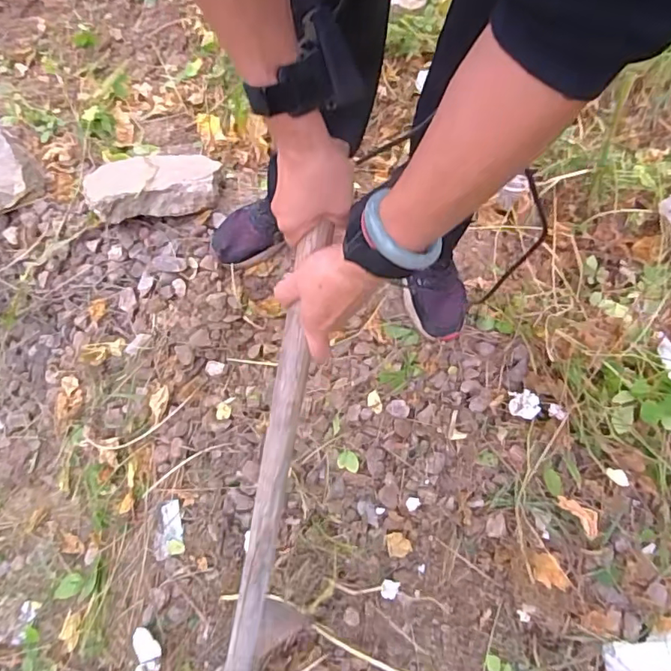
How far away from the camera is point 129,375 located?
2.636 ft

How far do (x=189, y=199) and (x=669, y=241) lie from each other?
2.736ft

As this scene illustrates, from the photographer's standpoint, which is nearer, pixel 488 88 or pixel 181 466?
pixel 488 88

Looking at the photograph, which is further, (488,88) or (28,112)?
(28,112)

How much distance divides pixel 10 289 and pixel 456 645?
0.884 meters

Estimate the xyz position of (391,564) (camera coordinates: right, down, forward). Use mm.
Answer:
(80, 334, 749)

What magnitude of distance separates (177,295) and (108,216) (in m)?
0.160

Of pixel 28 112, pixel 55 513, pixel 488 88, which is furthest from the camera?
pixel 28 112

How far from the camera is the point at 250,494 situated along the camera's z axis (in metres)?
0.759

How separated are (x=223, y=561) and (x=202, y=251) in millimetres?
482

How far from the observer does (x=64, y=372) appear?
83.1cm

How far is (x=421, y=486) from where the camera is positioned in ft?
2.524

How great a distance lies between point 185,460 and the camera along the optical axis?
0.783 meters

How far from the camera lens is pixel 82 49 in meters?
1.233

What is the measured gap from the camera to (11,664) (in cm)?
68.0

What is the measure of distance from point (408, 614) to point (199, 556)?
1.024 feet

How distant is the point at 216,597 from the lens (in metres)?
0.723

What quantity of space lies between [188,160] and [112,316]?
1.010 feet

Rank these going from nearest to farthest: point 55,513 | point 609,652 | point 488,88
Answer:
point 488,88 → point 609,652 → point 55,513

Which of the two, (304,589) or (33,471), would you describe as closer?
(304,589)

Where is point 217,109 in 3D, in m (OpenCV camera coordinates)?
(-0.264, -0.498, 1.126)

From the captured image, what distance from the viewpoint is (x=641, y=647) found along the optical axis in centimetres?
69.4

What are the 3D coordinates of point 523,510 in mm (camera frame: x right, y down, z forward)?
(256, 242, 717)
